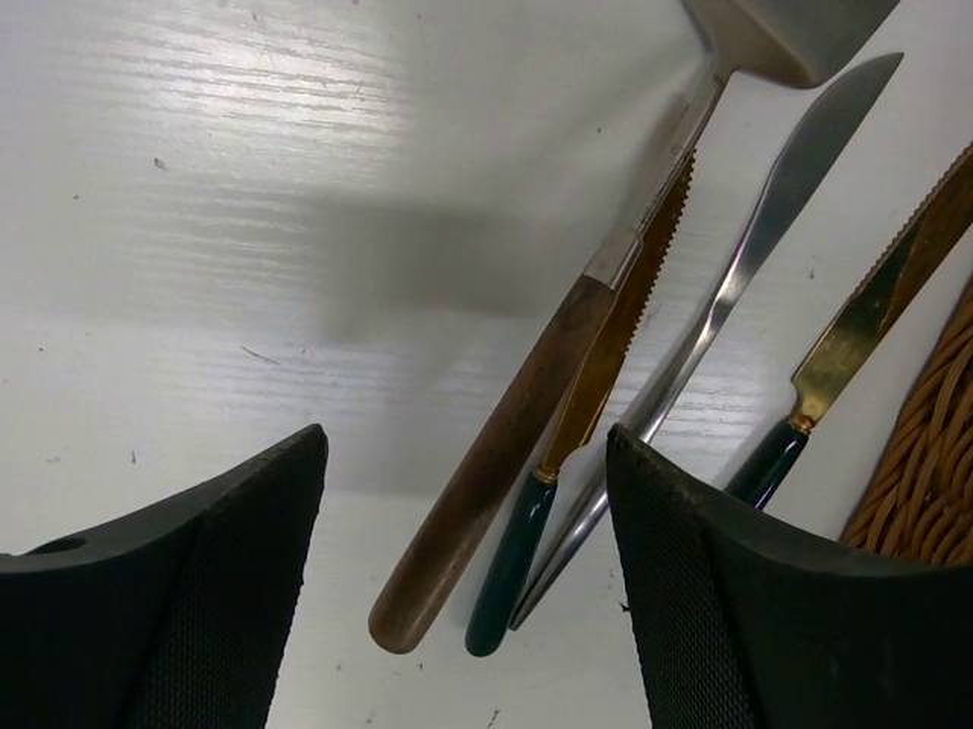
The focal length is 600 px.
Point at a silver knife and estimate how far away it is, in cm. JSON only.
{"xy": [832, 120], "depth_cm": 15.9}
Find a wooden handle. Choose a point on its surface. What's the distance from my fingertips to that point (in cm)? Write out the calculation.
Where the fingertips would meet: pixel (462, 436), depth: about 14.9 cm
Wooden handle: pixel (427, 573), depth: about 13.9 cm
Ahead = object depth - fingertip depth = 13.9 - 14.9 = -1.0 cm
Right of the fingertips: about -0.8 cm
Down from the fingertips: about 3.1 cm
Total distance = sqrt(ahead^2 + right^2 + down^2) = sqrt((-1.0)^2 + (-0.8)^2 + 3.1^2) = 3.4 cm
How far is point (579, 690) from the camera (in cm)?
24.9
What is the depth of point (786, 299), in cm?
18.0
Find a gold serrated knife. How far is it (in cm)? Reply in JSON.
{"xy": [940, 220], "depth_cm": 17.2}
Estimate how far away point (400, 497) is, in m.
0.200
